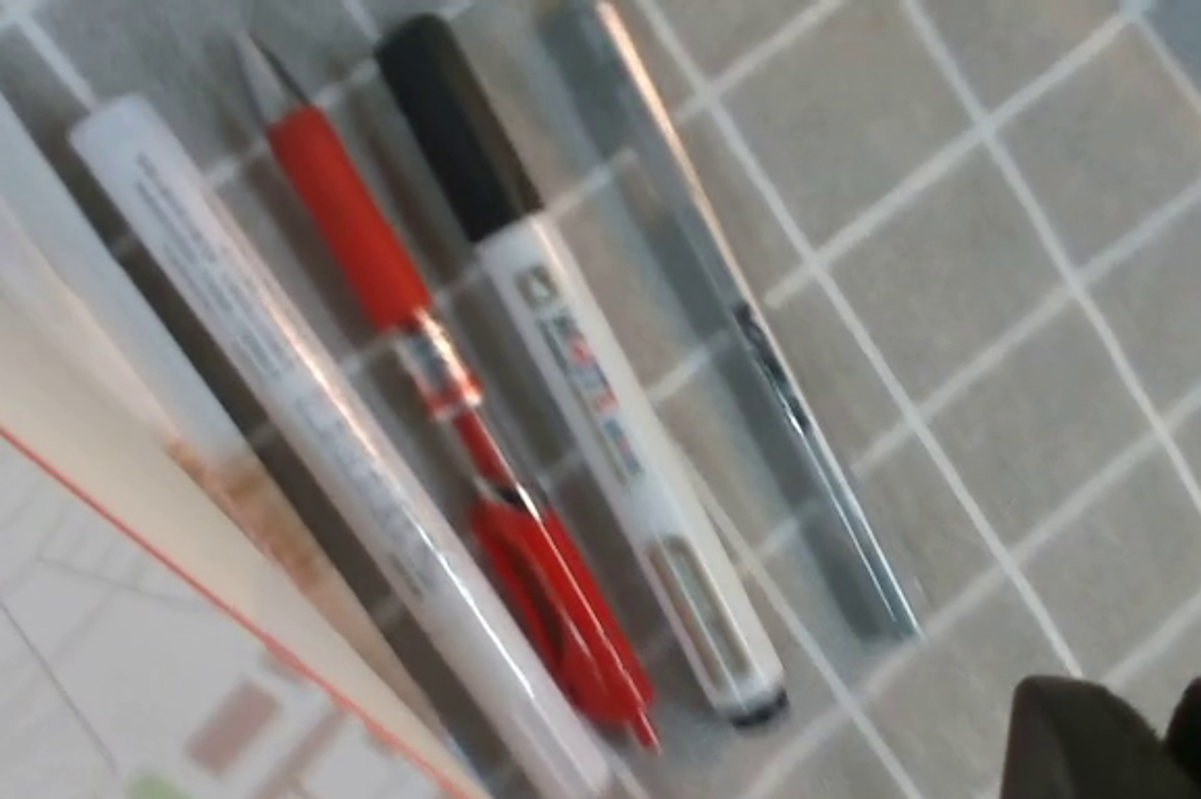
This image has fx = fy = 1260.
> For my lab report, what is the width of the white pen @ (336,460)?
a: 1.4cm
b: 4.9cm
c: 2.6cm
a
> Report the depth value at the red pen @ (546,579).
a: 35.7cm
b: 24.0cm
b
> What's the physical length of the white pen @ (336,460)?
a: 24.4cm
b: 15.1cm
b
